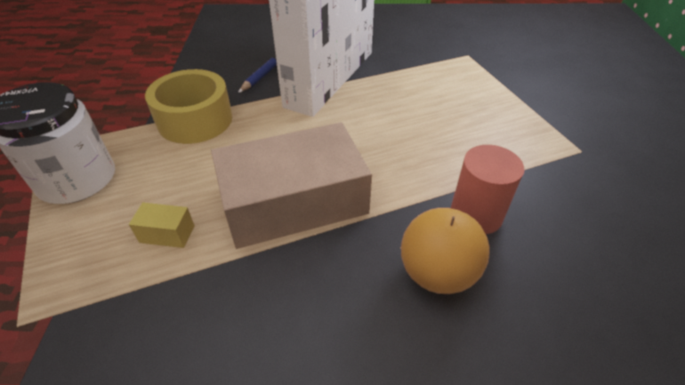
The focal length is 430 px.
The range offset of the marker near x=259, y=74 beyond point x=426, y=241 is 288 mm.
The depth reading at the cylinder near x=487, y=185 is 403 mm.
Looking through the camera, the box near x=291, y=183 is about 418 mm away.
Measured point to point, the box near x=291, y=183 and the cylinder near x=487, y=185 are 186 mm apart.
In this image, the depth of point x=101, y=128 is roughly 1691 mm.
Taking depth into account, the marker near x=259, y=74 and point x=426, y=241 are 410 mm apart.
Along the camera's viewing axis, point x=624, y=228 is 457 mm out.
